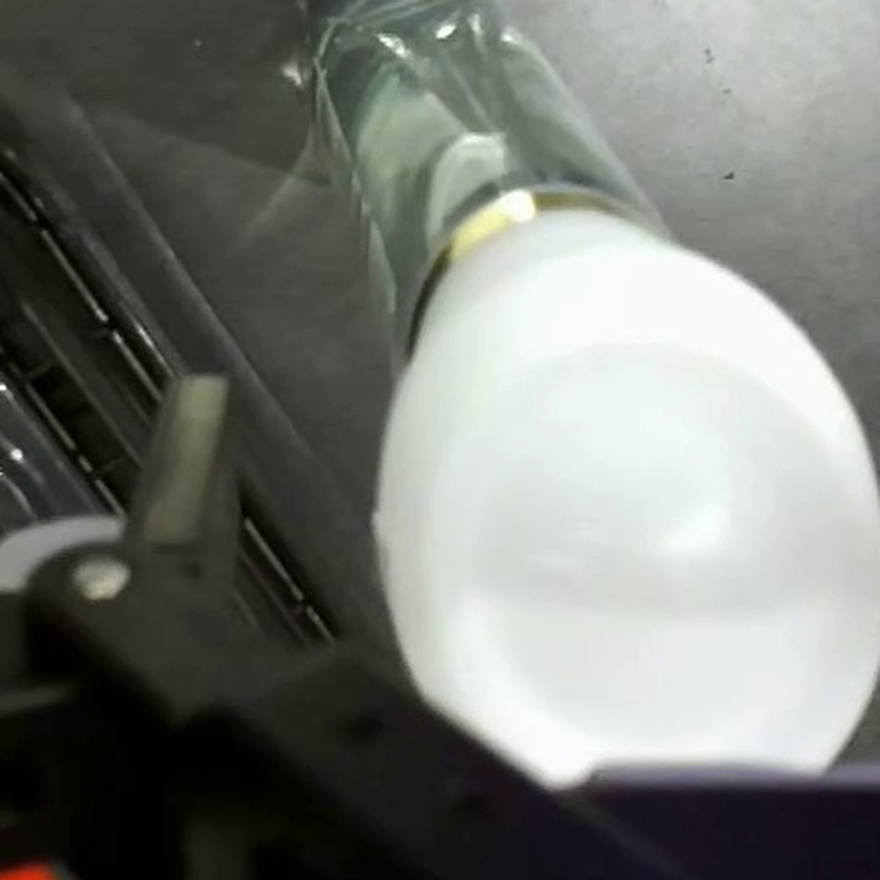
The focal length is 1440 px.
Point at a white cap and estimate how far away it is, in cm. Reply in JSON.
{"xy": [634, 546], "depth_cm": 13.8}
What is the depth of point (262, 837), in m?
0.09
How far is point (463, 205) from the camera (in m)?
0.17
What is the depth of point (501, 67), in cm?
21.5
